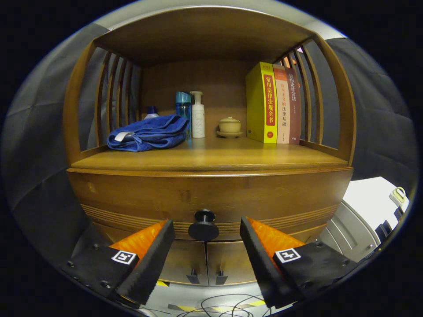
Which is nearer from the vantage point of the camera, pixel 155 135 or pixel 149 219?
pixel 149 219

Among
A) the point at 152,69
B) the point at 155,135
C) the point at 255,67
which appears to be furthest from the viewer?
the point at 152,69

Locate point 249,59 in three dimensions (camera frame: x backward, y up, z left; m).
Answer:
(-0.453, 0.481, -0.164)

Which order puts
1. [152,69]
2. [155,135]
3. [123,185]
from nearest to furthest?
[123,185], [155,135], [152,69]

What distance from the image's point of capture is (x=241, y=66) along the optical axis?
482 mm

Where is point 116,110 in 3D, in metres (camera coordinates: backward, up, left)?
(-0.369, 0.184, 0.306)

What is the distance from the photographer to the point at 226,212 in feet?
0.66

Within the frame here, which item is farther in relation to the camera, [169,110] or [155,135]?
[169,110]

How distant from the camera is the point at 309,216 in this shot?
8.37 inches

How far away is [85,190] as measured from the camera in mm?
199

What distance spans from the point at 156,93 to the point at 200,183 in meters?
0.52

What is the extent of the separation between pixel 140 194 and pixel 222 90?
0.51 metres

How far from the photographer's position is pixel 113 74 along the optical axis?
296 millimetres

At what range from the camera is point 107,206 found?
0.20 meters

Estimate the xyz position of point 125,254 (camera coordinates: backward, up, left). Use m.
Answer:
(-0.058, -0.069, 0.054)

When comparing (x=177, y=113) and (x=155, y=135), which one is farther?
(x=177, y=113)

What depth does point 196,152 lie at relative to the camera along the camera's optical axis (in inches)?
10.76

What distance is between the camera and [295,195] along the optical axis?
0.652ft

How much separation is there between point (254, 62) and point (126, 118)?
0.58 m

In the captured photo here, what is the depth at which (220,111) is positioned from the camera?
539mm

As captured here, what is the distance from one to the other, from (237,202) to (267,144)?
0.820 ft

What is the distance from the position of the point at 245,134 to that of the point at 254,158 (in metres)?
0.35

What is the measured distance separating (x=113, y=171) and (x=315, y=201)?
0.36m
